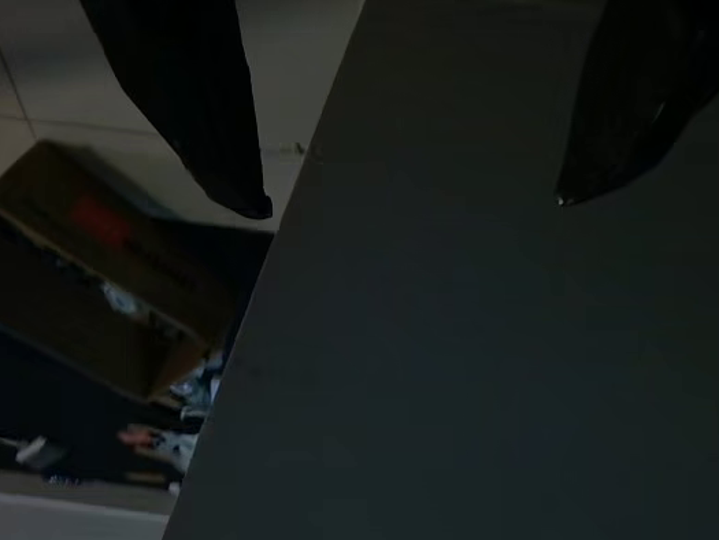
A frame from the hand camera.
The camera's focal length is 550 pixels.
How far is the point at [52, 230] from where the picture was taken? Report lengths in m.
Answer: About 0.87 meters
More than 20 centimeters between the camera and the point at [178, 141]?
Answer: No
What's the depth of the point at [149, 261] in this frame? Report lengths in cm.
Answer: About 99 centimeters
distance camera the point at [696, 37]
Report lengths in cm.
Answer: About 7 centimeters
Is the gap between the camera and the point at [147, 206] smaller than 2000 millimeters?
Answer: Yes
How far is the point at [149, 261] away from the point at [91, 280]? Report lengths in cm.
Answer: About 16 centimeters
